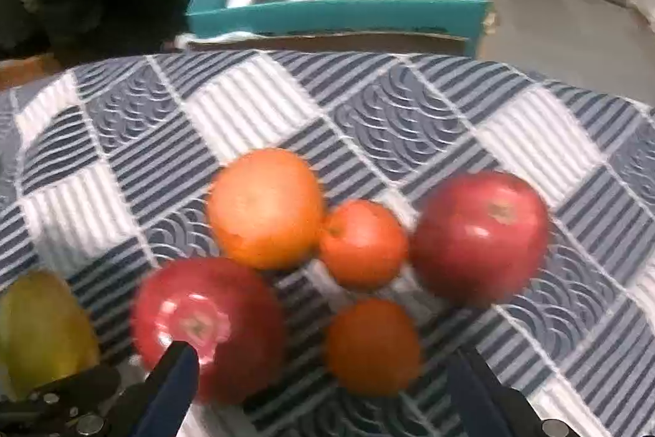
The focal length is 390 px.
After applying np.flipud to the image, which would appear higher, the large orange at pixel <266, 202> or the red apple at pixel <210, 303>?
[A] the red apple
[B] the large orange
A
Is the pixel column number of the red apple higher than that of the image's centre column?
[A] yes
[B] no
B
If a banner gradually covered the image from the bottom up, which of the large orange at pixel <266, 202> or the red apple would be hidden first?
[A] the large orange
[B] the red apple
B
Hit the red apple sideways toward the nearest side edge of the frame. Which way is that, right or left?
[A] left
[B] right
A
